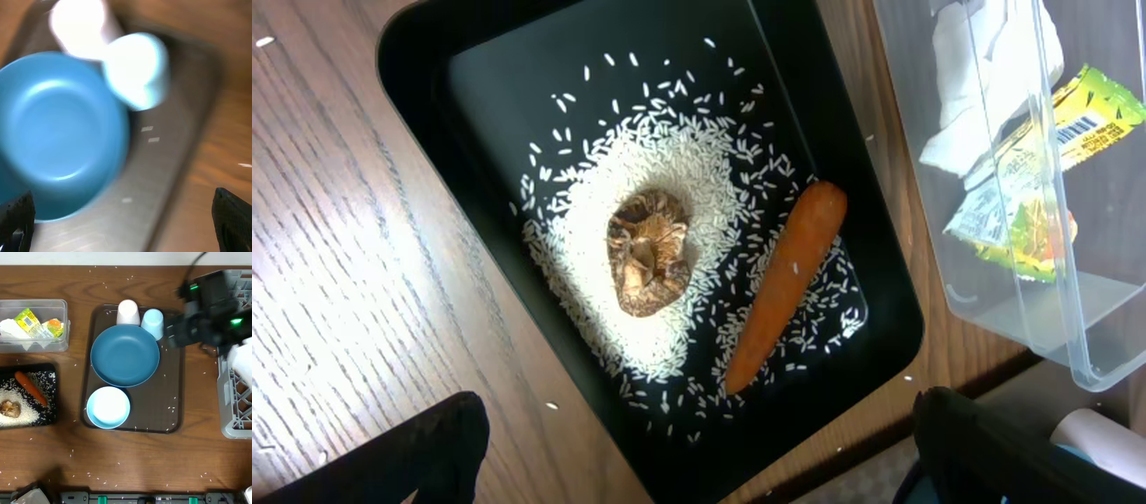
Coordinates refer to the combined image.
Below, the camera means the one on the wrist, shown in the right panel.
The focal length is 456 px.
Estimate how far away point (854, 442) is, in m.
0.33
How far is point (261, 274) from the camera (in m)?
0.20
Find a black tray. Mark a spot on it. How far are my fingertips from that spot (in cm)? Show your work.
Where the fingertips would meet: pixel (697, 413), depth ≈ 9.5 cm
Black tray: pixel (461, 84), depth ≈ 20.9 cm
Ahead = object depth - fingertip depth = 20.9 - 9.5 = 11.4 cm
Right of the fingertips ≈ -11.1 cm
Down from the fingertips ≈ -11.2 cm
Total distance = √(ahead² + right² + down²) = √(11.4² + (-11.1)² + (-11.2)²) = 19.5 cm
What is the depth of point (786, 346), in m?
0.29
